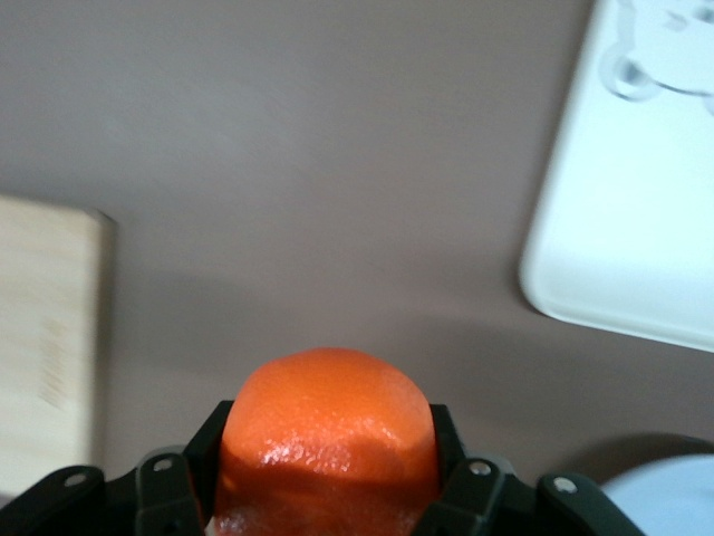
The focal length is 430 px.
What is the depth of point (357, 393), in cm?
11.7
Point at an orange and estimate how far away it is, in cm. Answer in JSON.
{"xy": [328, 446], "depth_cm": 10.9}
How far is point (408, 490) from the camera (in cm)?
11.2
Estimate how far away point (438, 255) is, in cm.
31.3
